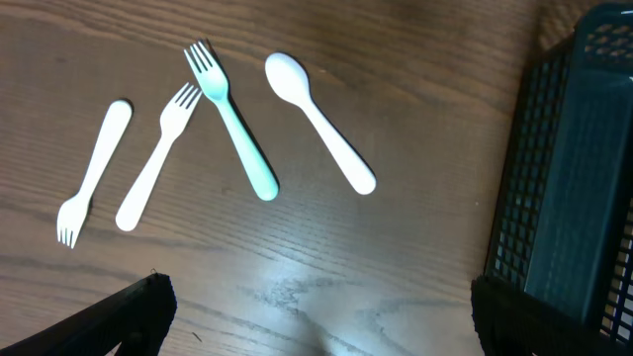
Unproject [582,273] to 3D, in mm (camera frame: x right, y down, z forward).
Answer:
(250, 90, 302)

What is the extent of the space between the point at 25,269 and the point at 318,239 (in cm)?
31.0

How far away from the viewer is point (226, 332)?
328 mm

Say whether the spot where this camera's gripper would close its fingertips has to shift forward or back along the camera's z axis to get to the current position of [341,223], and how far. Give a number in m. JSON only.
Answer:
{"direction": "forward", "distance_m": 0.219}

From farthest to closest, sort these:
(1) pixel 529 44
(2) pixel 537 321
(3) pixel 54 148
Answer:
1. (3) pixel 54 148
2. (1) pixel 529 44
3. (2) pixel 537 321

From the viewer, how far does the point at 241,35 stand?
0.306 meters

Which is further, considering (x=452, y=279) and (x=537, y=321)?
(x=452, y=279)

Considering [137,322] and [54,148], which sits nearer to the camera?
[137,322]

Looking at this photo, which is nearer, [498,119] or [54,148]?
[498,119]

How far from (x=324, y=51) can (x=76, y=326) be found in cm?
28.8

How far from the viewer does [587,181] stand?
296 millimetres

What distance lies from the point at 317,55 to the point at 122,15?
0.195m

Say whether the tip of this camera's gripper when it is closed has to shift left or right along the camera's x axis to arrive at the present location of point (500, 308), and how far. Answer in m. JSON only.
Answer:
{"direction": "right", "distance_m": 0.047}

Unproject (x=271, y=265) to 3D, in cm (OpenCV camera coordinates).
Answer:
(-4.8, 8.7, 32.1)

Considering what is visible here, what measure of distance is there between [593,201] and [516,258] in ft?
0.383

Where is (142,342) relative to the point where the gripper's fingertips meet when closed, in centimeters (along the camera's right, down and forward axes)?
(-4.5, 0.9, -1.2)

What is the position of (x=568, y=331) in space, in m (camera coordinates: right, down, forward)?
(0.048, 0.029, 0.061)

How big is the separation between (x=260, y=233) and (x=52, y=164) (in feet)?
0.733

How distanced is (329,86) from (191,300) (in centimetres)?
25.6

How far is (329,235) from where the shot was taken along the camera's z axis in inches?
12.45

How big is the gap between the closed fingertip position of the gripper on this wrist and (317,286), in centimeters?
23.7

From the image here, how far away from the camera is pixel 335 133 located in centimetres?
30.7

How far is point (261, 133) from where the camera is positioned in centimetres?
31.2

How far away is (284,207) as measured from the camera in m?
0.316

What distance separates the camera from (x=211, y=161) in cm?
31.6

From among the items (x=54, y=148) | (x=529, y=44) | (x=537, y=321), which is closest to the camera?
(x=537, y=321)

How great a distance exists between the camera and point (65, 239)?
32.8 cm
